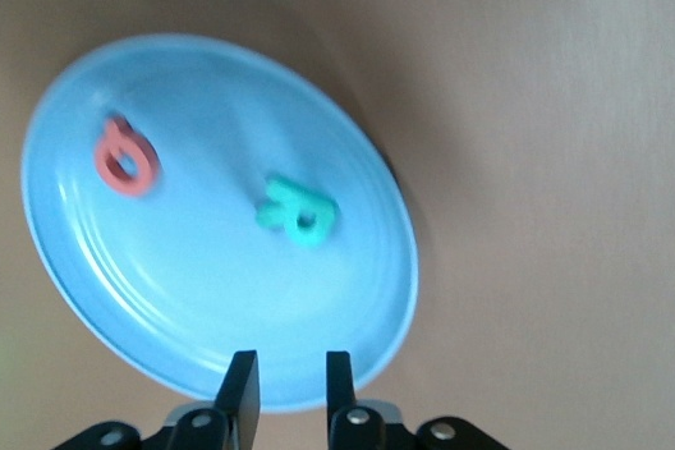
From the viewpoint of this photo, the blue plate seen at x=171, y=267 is 26.4 centimeters away.
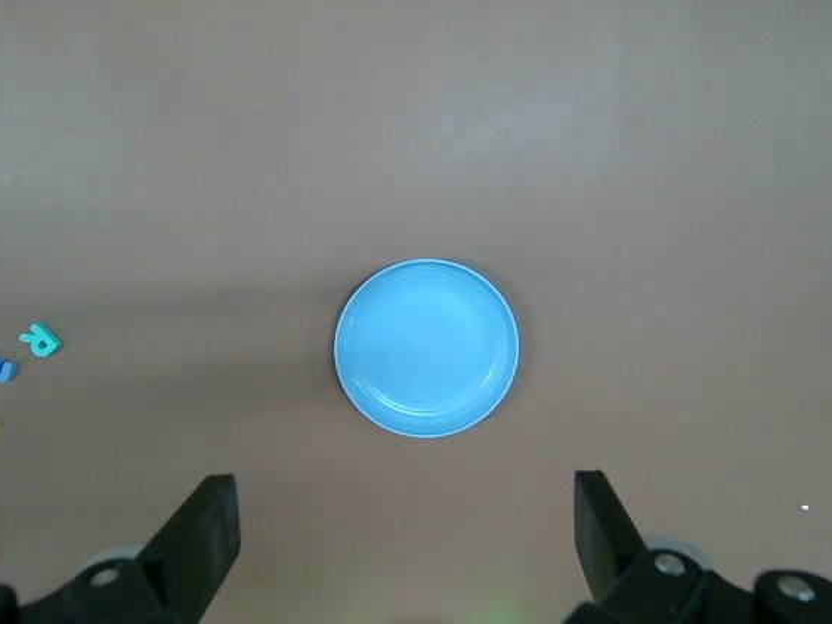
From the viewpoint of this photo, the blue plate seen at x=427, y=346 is 63.0 centimeters away.
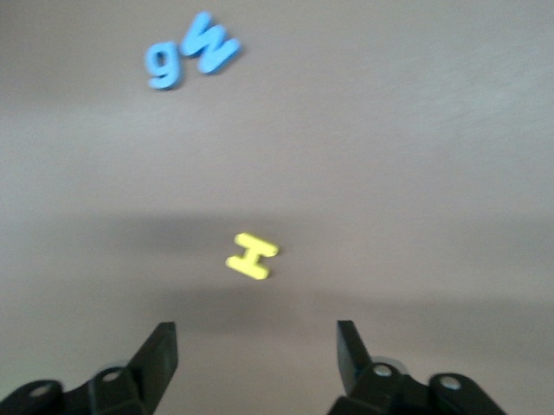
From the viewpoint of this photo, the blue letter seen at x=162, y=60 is 25.8 centimeters away.
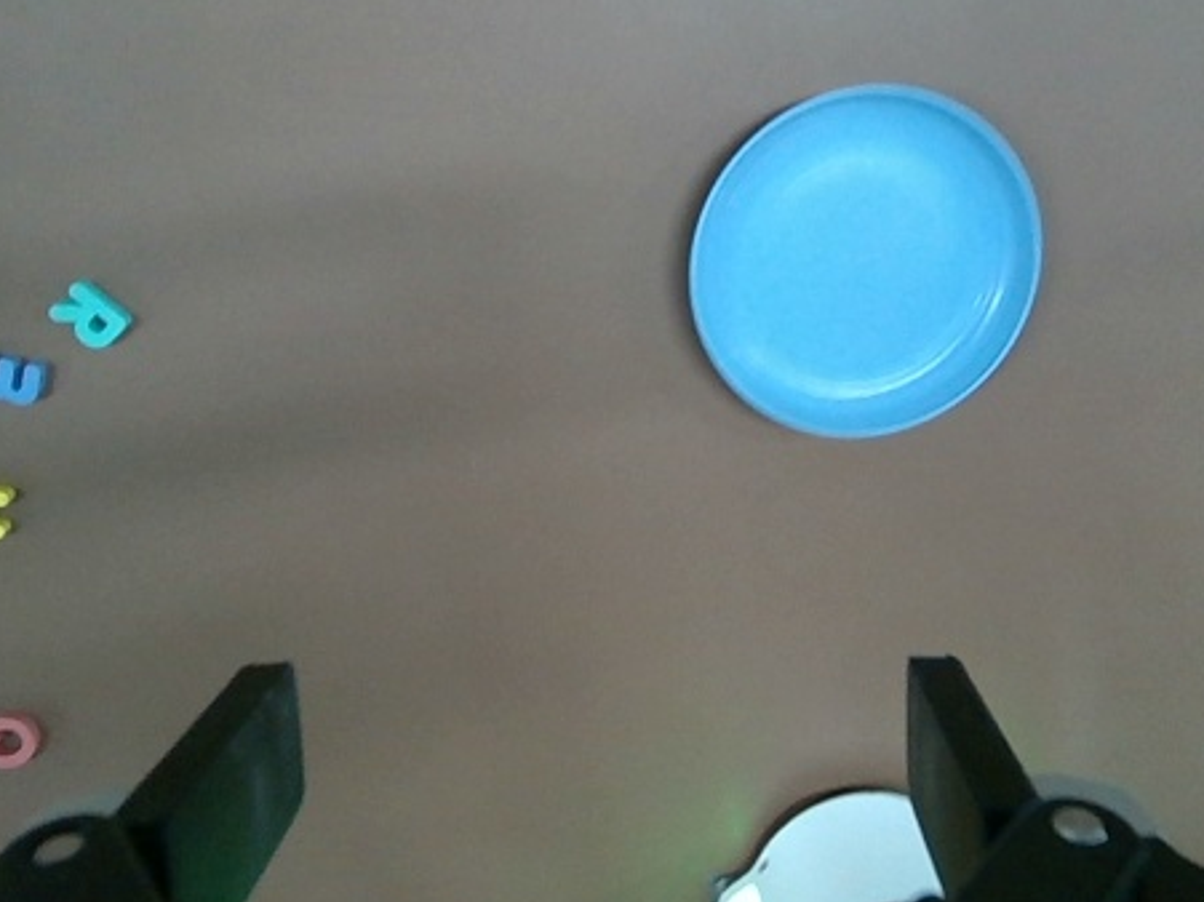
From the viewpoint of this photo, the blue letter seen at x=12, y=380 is 54.5 centimeters away.
